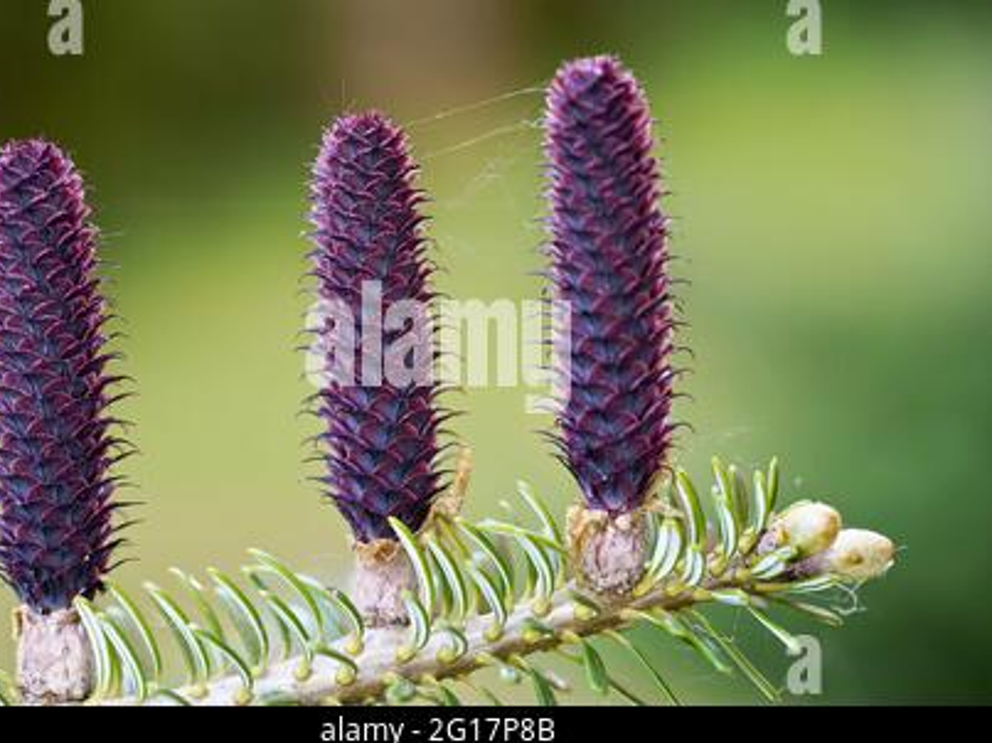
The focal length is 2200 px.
* **3D dist the bud at (803, 530) to the young cone at (45, 412):** 8 centimetres
* **the young cone at (45, 412) camera distance:** 21 centimetres
